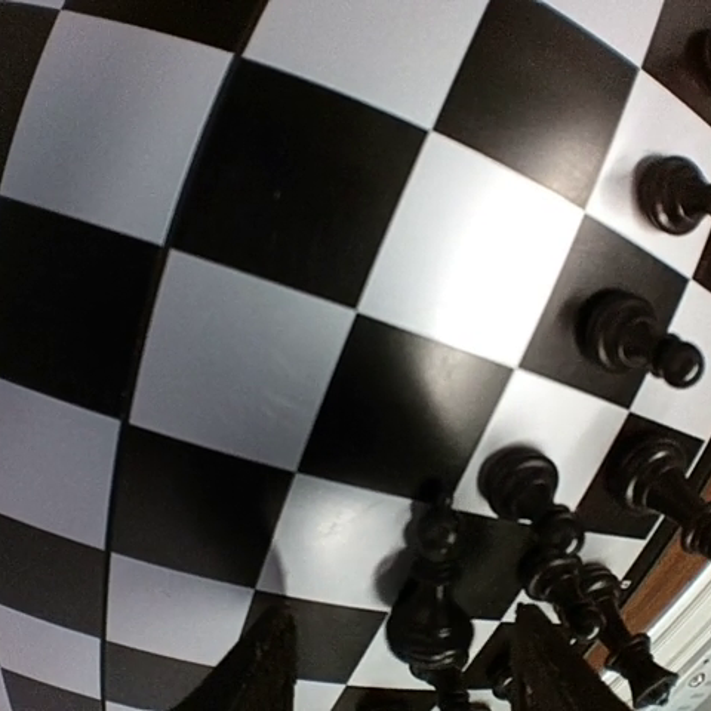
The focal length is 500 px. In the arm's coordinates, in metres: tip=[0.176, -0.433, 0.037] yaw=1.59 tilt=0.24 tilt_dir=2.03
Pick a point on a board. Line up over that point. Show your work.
Board: at (256, 265)
Where the gripper would land: (395, 596)
Error right in the picture ≈ -0.022 m
Error up in the picture ≈ 0.071 m
Picture right, in the arm's axes = (cos(yaw), sin(yaw)) = (cos(1.59), sin(1.59)) = (-0.019, 1.000)
Picture up, in the arm's axes = (-sin(yaw), cos(yaw)) = (-1.000, -0.019)
Move = error right · picture right + error up · picture up = -0.022 · (-0.019, 1.000) + 0.071 · (-1.000, -0.019) = (-0.071, -0.023) m
New position = tip + move = (0.176, -0.433) + (-0.071, -0.023) = (0.105, -0.456) m
Distance to move = √((-0.071)² + (-0.023)²) = 0.075 m
Lined up to begin with (within 0.02 m)? 0.075 ≥ 0.02, so no
